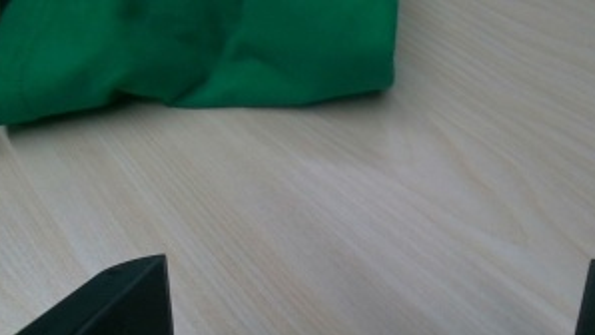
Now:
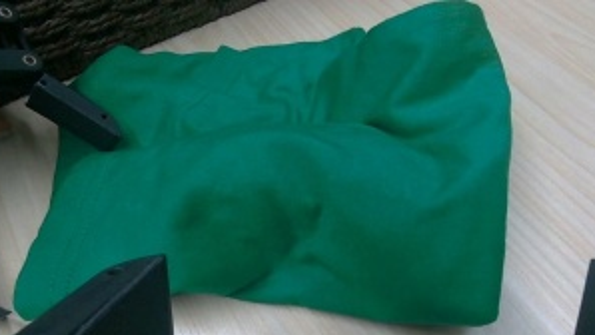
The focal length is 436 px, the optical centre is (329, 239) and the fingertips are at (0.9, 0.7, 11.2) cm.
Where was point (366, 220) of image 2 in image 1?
out of view
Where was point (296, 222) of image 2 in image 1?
[225, 13]
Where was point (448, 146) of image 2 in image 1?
out of view
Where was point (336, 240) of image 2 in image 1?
[259, 19]
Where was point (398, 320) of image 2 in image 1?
[318, 95]
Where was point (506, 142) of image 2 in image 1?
out of view
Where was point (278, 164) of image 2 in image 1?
out of view
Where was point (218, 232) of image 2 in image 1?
[157, 26]
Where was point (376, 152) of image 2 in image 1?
out of view
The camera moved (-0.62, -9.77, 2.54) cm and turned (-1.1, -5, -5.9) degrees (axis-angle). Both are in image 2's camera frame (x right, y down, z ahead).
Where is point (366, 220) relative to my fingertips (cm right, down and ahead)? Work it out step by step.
Same point in image 1: out of view, so can't triangulate
Depth by eye ≈ 14.7 cm
Right of the camera = (x - centre x) × depth / focal length = (366 - 329) × 14.7 / 436 = 1.2 cm
Down from the camera = (y - centre y) × depth / focal length = (220 - 239) × 14.7 / 436 = -0.6 cm
Offset = (right, down, depth) - fingertips = (1.2, -0.6, 14.7) - (0.9, 0.7, 11.2) = (0.3, -1.3, 3.5) cm
Between the fingers? no
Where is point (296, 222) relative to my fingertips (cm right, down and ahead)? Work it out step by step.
Same point in image 1: (225, 13)
Lens distortion: small
With the camera's turn undone = (225, 13) rotated by (1.1, 5, 5.9) degrees = (287, -2)
Parallax in y = -2 - 222 = -224 px
Pixels from centre = -2 - 239 = -241 px
Depth = (focal length × move down - pixels from centre × move ahead) / parallax = (436 × (-9.77) - (-241) × 2.54) / (-224) = (-4259.72 - (-612.14)) / (-224) = -3647.58 / (-224) = 16.3 cm
Right of the camera = (x - centre x) × depth / focal length = (296 - 329) × 16.3 / 436 = -1.2 cm
Down from the camera = (y - centre y) × depth / focal length = (222 - 239) × 16.3 / 436 = -0.6 cm
Offset = (right, down, depth) - fingertips = (-1.2, -0.6, 16.3) - (0.9, 0.7, 11.2) = (-2.1, -1.3, 5.1) cm
Between the fingers? no
